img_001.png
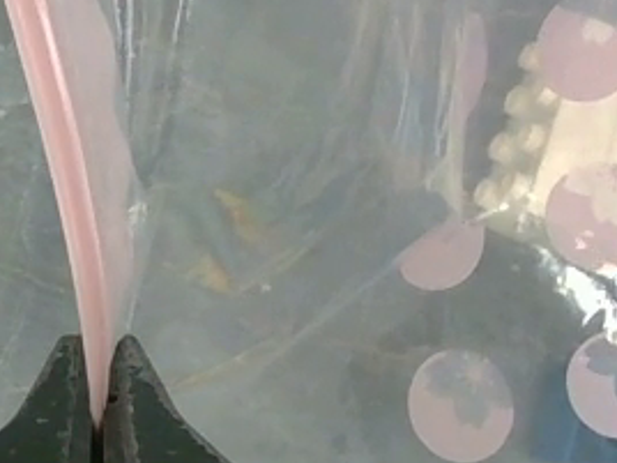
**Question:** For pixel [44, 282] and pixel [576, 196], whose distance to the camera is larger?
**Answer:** pixel [576, 196]

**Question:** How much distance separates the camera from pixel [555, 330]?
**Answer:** 0.335 meters

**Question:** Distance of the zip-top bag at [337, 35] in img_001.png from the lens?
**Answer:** 0.328 meters

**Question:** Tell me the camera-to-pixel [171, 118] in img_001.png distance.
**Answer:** 0.309 meters

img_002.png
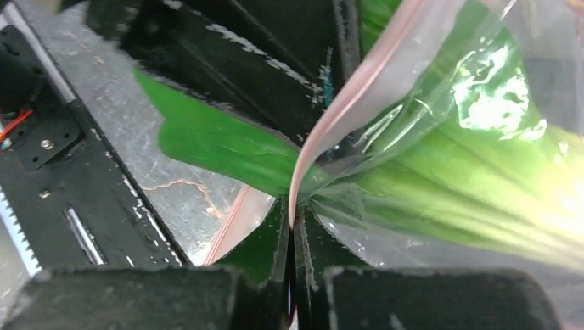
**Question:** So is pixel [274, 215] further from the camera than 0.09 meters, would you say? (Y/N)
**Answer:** Y

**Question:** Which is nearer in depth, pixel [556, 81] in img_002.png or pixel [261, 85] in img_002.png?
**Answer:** pixel [261, 85] in img_002.png

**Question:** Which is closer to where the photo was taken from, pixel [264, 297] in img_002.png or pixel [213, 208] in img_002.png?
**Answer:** pixel [264, 297] in img_002.png

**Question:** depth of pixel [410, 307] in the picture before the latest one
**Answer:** 0.324 meters

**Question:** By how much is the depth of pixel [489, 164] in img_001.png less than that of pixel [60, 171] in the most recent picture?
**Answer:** 0.051 meters

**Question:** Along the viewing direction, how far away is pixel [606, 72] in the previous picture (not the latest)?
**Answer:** 0.345 meters

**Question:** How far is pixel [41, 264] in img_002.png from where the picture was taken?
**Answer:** 0.358 meters

